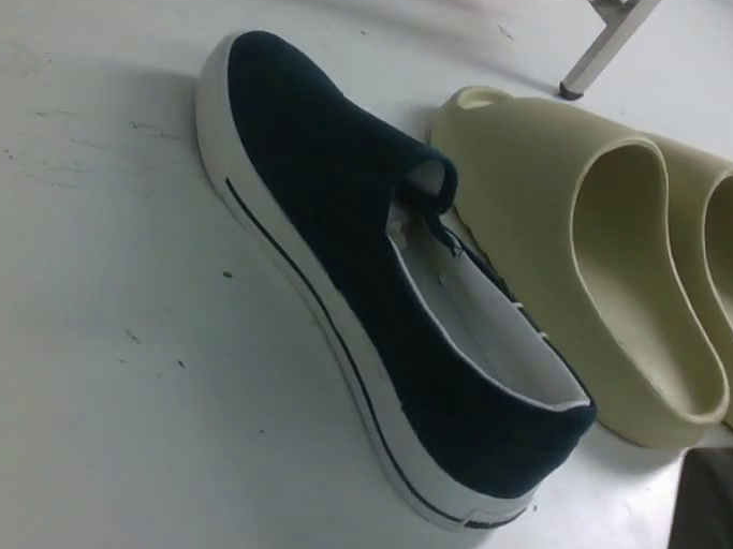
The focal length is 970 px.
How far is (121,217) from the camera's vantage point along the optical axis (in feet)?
1.324

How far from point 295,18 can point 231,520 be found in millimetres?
348

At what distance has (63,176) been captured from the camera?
1.317 ft

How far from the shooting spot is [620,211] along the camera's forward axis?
52.9 centimetres

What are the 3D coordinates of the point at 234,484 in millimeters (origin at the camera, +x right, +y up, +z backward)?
(-47, -74, -343)

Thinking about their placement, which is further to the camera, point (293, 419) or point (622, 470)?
point (622, 470)

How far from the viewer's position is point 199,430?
1.152ft

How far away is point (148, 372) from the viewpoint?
0.356m

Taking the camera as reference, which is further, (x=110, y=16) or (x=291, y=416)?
(x=110, y=16)

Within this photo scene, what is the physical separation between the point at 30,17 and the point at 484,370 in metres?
0.271

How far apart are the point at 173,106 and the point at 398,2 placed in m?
0.260

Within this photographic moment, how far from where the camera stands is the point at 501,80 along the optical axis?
0.675 metres

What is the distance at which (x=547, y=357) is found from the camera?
373mm

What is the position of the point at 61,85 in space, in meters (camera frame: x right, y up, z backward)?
(-0.137, 0.085, -0.438)

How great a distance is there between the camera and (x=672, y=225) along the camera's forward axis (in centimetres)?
52.5

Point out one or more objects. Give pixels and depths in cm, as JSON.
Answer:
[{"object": "white sole", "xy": [327, 311], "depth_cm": 40.5}]

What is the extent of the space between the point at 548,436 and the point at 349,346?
0.092m

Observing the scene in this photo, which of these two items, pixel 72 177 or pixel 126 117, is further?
pixel 126 117
